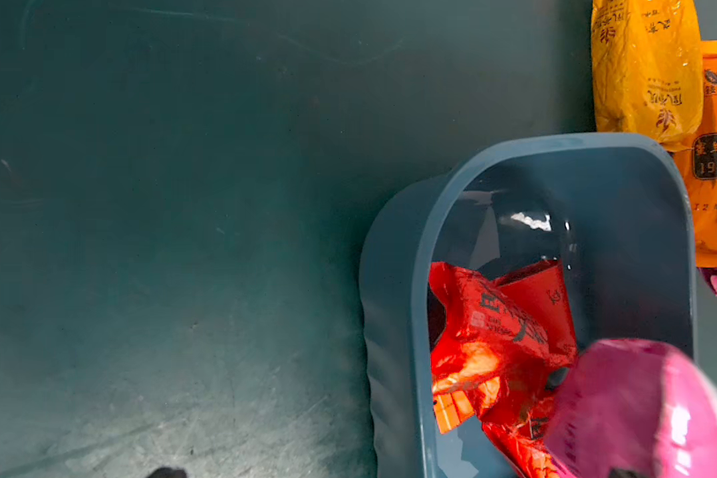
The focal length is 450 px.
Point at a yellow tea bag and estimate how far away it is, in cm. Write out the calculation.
Location: (646, 50)
Edge pixels: (592, 48), (700, 48)
Span in pixels = 700 - 592 = 108 px
Physical span ≈ 6.1 cm
Depth = focal length * physical span / span in pixels = 450 * 6.1 / 108 = 25.4 cm
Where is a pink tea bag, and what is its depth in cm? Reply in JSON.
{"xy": [642, 416], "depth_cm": 13.2}
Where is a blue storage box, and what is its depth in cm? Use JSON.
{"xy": [584, 200], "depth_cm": 23.7}
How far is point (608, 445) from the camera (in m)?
0.137
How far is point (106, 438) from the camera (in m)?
0.150
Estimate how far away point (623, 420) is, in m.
0.136
